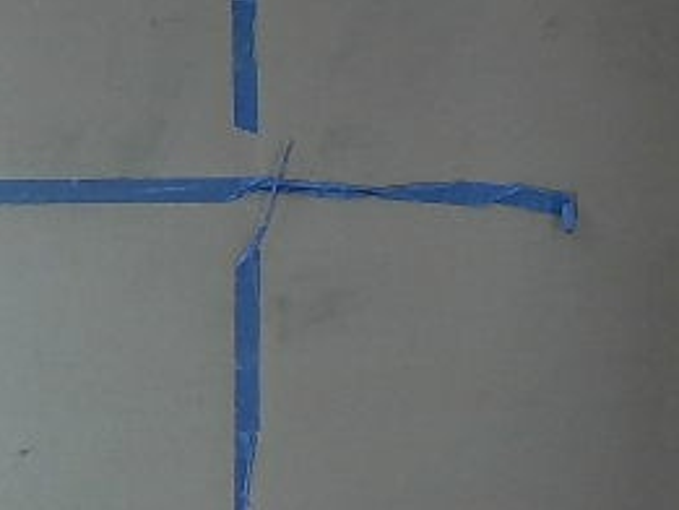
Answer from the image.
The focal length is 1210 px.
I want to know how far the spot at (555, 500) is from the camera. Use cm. 53.0 cm
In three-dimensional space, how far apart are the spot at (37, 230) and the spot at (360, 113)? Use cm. 14.1 cm
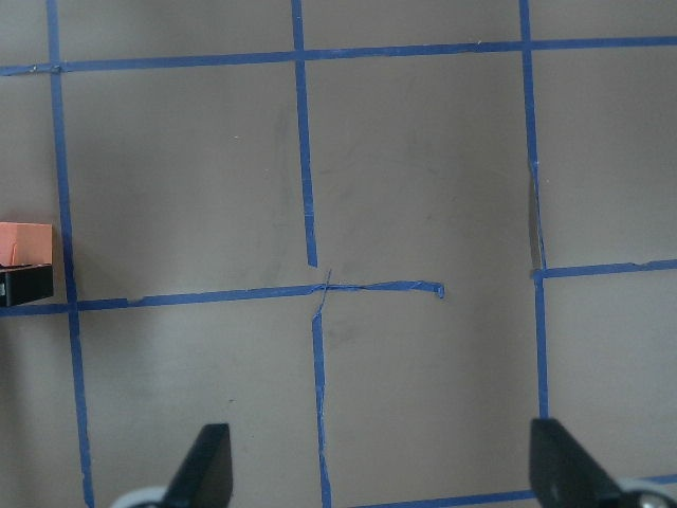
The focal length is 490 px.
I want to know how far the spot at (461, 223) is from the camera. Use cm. 52.0 cm
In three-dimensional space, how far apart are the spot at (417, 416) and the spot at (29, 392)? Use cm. 40.4 cm
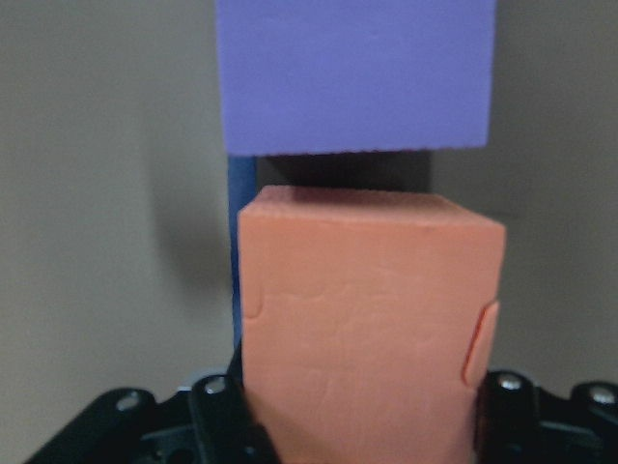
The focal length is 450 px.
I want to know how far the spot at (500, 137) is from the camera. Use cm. 16.0 cm
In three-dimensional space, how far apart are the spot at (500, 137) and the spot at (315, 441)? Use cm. 11.8 cm
